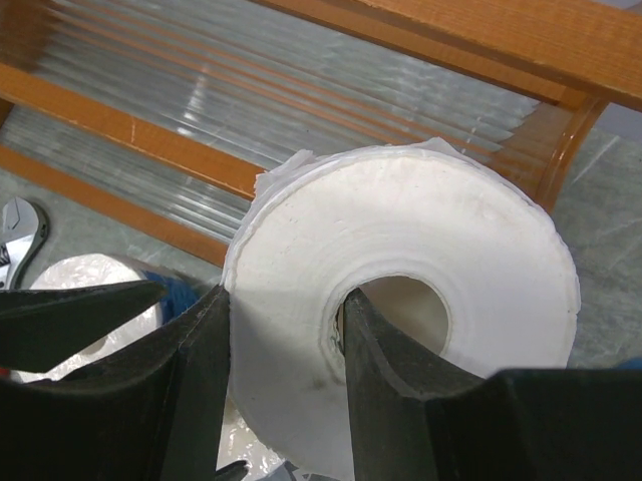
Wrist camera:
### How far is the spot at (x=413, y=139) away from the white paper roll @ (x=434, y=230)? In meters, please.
0.313 meters

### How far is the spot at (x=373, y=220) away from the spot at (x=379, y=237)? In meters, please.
0.005 meters

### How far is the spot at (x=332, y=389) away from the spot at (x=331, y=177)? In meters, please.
0.065 meters

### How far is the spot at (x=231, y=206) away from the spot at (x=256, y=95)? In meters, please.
0.118 meters

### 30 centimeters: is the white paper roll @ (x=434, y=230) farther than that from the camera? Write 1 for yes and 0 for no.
0

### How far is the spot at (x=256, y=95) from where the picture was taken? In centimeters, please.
43.6 centimeters

